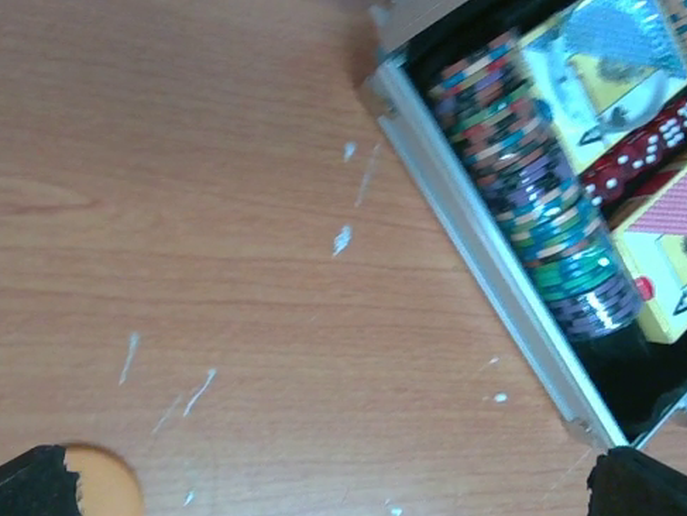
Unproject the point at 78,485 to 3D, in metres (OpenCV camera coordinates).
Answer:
(-0.096, 0.082, 0.192)

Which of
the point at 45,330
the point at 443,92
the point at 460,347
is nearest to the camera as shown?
the point at 45,330

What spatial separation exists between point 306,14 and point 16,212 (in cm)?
13.9

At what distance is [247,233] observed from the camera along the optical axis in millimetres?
222

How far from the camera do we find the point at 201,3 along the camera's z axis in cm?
22.0

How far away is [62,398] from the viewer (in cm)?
19.4

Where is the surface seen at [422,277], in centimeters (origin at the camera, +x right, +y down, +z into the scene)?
(3.5, 0.9, 25.0)

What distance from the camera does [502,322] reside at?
0.265 meters

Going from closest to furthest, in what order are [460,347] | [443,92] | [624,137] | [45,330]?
[45,330] < [443,92] < [460,347] < [624,137]

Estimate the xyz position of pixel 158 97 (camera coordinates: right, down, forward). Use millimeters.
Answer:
(-71, -61, 212)

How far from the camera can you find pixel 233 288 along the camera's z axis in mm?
219

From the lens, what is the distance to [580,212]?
0.225 m

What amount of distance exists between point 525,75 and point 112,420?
8.19 inches

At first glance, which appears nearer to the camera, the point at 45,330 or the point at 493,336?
the point at 45,330

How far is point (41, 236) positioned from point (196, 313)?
0.204 ft

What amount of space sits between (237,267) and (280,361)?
0.042 metres

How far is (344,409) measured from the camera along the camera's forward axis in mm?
234

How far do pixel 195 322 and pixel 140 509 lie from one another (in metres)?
0.073

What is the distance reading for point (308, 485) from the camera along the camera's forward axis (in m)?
0.226

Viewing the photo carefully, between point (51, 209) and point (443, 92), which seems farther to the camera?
point (443, 92)

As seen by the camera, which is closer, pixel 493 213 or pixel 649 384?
pixel 493 213

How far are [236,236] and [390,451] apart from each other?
0.378 ft

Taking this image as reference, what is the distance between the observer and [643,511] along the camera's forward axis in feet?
0.256
